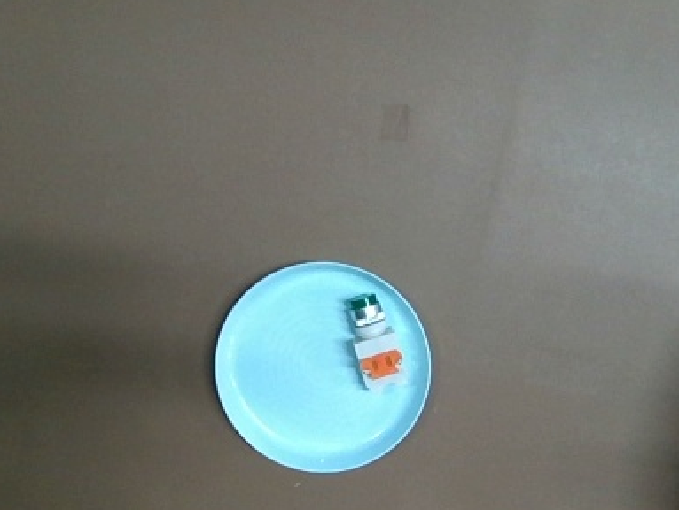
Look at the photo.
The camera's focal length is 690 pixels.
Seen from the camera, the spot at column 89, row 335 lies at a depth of 24 in.
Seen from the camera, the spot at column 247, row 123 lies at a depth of 23 in.
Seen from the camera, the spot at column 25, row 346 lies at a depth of 24 in.
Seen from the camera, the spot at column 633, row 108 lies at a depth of 22 in.
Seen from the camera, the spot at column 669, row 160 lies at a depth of 23 in.
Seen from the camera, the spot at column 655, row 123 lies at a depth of 23 in.
